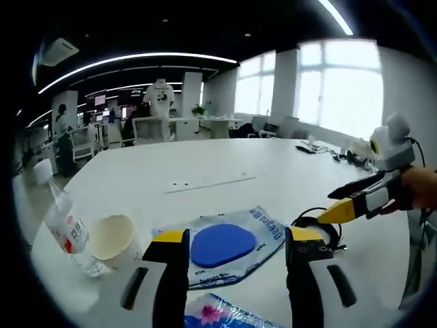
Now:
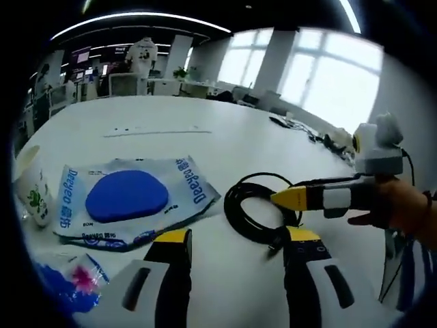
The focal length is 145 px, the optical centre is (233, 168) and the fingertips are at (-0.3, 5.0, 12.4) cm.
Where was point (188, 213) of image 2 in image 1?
[274, 247]
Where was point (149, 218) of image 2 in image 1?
[247, 256]
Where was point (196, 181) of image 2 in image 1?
[272, 224]
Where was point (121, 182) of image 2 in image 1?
[215, 235]
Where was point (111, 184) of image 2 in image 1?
[206, 238]
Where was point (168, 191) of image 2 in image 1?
[254, 235]
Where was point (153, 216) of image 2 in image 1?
[250, 254]
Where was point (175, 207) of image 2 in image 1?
[264, 245]
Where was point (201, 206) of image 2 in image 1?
[280, 240]
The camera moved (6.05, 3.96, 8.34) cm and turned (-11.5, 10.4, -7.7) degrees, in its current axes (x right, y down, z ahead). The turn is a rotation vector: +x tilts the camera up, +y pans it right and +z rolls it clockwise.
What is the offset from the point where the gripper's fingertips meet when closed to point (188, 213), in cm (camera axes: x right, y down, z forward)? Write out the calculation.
Same point in image 1: (274, 247)
Lens distortion: too large to triangulate
Estimated depth: about 14.7 cm
Right of the camera: about -4.8 cm
Down from the camera: about 4.9 cm
Offset = (right, down, depth) - fingertips = (-4.8, 4.9, 14.7) - (-0.3, 5.0, 12.4) = (-4.5, -0.1, 2.3) cm
Between the fingers? no
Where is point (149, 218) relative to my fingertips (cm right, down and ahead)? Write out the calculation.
Same point in image 1: (247, 256)
Lens distortion: too large to triangulate
Estimated depth: about 12.9 cm
Right of the camera: about -9.0 cm
Down from the camera: about 5.3 cm
Offset = (right, down, depth) - fingertips = (-9.0, 5.3, 12.9) - (-0.3, 5.0, 12.4) = (-8.7, 0.3, 0.5) cm
Between the fingers? no
